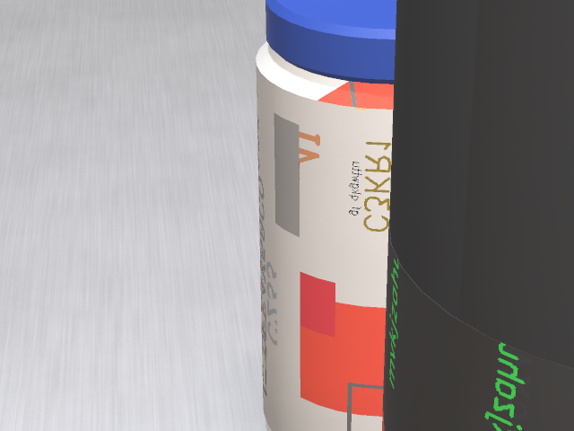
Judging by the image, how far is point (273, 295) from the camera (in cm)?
38.0

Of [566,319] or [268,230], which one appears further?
[268,230]

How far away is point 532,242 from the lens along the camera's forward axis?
6.76 inches

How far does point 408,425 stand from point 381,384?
16.3 cm

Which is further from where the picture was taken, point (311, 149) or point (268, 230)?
point (268, 230)

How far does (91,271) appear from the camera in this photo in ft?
1.67

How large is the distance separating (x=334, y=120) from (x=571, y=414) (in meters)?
0.17

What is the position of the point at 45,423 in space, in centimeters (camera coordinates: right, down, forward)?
(-8.0, 6.8, 42.1)

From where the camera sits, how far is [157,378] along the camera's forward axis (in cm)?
44.3

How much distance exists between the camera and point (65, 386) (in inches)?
17.31

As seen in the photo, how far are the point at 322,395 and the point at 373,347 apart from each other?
0.03m

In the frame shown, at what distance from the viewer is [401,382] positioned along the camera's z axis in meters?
0.21

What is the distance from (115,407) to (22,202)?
16.3cm

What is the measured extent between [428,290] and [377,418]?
190mm

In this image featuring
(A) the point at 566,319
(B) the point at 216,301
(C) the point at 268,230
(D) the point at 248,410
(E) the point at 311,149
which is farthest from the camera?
(B) the point at 216,301

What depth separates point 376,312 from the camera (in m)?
0.36

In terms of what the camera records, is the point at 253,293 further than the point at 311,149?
Yes

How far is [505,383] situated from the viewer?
0.18 meters

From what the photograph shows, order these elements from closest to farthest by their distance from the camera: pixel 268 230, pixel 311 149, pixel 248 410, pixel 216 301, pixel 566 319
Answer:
pixel 566 319
pixel 311 149
pixel 268 230
pixel 248 410
pixel 216 301

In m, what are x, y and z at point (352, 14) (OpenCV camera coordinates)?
(0.017, -0.053, 0.336)

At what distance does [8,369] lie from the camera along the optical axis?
44.9 centimetres

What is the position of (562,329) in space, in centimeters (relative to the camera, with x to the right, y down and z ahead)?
(3.8, 1.6, 17.4)
